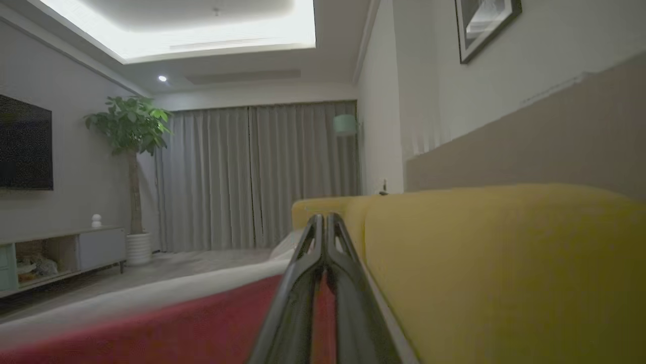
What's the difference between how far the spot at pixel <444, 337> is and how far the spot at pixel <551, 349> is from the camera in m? 0.14 m.
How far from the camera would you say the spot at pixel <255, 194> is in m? 3.58 m.
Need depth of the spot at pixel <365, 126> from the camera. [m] 3.02 m.
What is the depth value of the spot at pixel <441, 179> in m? 1.17 m.
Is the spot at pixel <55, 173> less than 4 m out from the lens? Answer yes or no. Yes.
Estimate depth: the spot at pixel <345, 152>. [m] 3.61 m.
